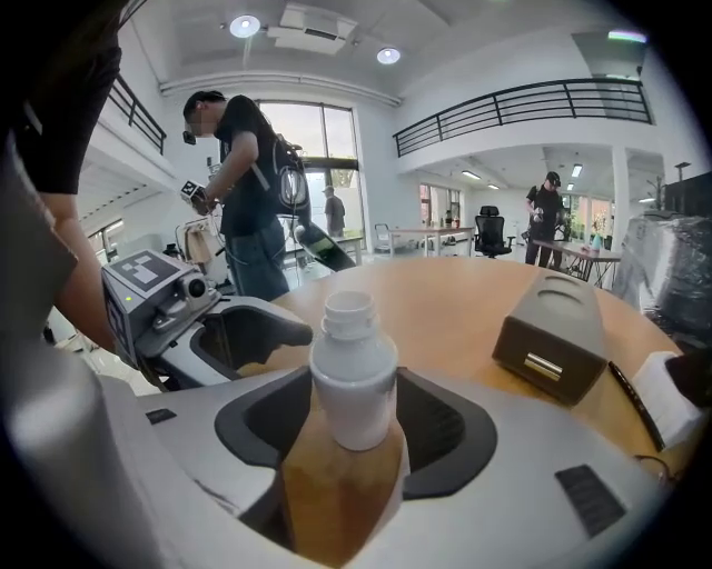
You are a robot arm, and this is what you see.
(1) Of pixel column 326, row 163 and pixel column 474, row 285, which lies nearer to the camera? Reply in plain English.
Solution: Pixel column 474, row 285, by the look of it.
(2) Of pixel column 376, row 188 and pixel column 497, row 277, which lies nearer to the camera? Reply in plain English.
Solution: Pixel column 497, row 277, by the look of it.
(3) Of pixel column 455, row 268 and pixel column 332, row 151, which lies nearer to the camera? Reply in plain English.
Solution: Pixel column 455, row 268, by the look of it.
